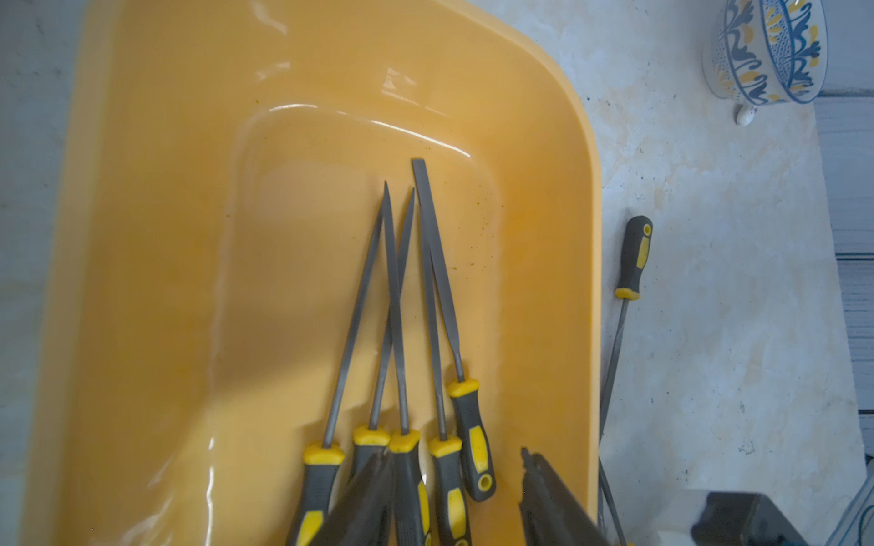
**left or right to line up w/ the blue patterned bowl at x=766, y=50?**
right

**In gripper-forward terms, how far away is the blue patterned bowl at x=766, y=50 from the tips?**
22.9 centimeters

